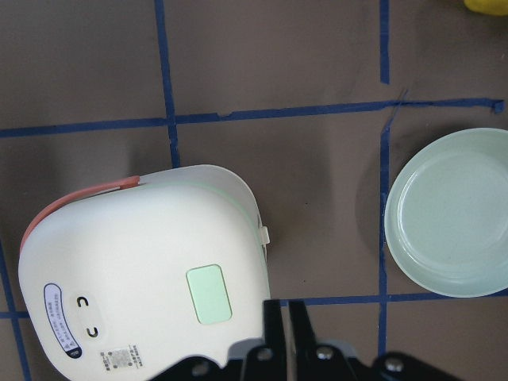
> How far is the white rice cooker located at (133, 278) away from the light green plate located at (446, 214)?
349 mm
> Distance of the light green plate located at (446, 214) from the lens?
426 mm
